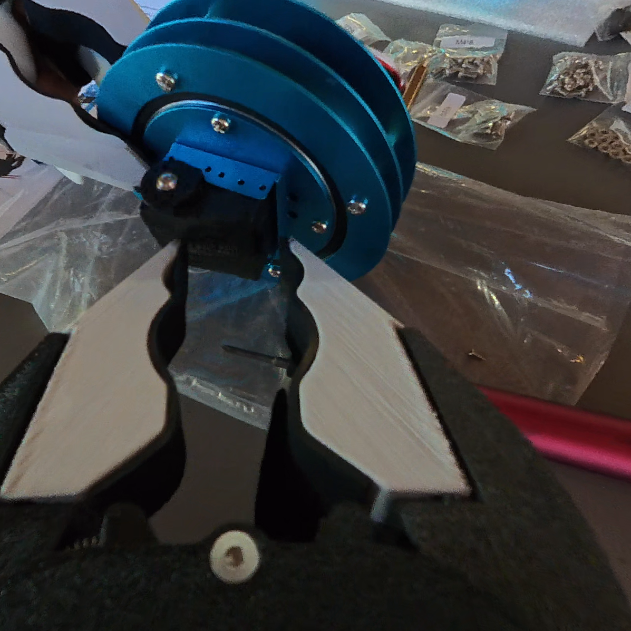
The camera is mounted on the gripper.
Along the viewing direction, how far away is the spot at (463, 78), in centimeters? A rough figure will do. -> ~26 cm
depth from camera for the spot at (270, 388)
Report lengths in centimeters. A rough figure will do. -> ~19 cm
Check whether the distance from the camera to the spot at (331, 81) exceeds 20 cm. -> no
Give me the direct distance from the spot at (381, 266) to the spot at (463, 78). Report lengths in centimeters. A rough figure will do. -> ~14 cm
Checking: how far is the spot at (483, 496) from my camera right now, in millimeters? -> ~70 mm
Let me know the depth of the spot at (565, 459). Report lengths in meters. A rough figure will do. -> ~0.16 m
